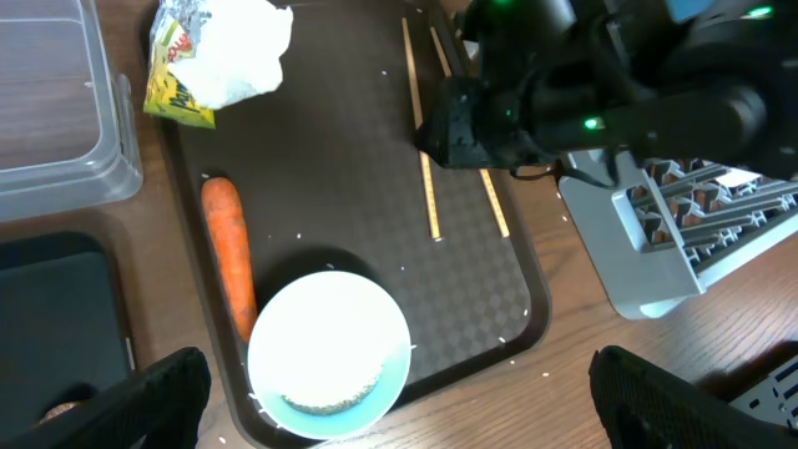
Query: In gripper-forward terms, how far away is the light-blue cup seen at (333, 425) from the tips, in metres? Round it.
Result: 0.13
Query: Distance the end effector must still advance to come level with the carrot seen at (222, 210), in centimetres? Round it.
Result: 22
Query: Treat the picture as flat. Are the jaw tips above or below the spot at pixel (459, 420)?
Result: above
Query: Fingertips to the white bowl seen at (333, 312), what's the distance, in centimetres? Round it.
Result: 24
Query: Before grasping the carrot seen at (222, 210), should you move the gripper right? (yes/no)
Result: no
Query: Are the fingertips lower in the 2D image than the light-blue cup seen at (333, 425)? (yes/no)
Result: no
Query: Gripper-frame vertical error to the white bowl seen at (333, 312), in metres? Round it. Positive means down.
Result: 0.14
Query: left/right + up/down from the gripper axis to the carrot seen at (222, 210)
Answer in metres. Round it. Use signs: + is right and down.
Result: -0.14, 0.06
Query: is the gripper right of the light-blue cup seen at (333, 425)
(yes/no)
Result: yes
